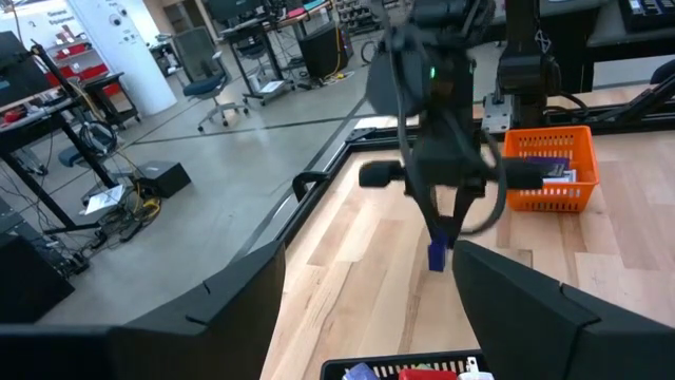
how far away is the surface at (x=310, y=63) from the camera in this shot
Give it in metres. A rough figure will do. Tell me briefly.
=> The depth of the surface at (x=310, y=63) is 4.71 m.
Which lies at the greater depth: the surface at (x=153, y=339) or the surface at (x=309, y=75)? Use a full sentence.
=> Of the surface at (x=153, y=339) and the surface at (x=309, y=75), the one farther from the camera is the surface at (x=309, y=75).
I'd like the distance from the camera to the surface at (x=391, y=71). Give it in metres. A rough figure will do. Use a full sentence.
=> Along the camera's viewing axis, the surface at (x=391, y=71) is 0.30 m out.
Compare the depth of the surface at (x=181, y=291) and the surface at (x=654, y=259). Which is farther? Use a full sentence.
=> Seen from the camera, of the surface at (x=181, y=291) and the surface at (x=654, y=259) the further one is the surface at (x=181, y=291).
